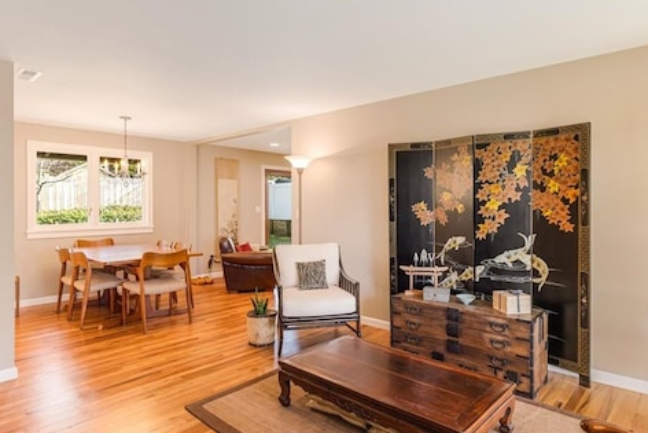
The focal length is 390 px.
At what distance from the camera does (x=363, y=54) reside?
293 cm

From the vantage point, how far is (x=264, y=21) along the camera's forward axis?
7.82ft

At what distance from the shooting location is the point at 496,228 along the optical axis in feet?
11.1

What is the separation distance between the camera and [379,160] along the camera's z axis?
4311 mm

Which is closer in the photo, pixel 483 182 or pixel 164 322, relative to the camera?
pixel 483 182

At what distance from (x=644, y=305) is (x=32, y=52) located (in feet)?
15.9

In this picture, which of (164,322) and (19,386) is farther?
(164,322)

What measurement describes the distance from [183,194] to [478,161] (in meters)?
5.33

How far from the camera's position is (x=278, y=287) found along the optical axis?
378 cm

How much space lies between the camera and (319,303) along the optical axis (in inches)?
142

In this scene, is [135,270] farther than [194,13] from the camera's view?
Yes

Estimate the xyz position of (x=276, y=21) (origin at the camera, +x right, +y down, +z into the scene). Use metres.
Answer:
(-0.29, -1.22, 2.38)

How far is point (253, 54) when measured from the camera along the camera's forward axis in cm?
292

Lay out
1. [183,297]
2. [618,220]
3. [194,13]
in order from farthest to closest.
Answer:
1. [183,297]
2. [618,220]
3. [194,13]

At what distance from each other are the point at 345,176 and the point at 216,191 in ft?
11.6

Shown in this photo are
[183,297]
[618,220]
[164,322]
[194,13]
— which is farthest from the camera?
[183,297]

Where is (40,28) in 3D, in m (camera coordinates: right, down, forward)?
(-1.81, -1.21, 2.50)

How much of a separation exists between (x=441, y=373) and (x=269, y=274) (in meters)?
4.03

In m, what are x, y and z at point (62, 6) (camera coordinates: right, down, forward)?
(-1.49, -1.20, 2.21)

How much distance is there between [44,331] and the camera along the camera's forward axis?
433 centimetres

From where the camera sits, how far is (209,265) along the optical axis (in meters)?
7.27

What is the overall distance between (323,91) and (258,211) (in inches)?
178

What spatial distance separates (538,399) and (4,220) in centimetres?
420
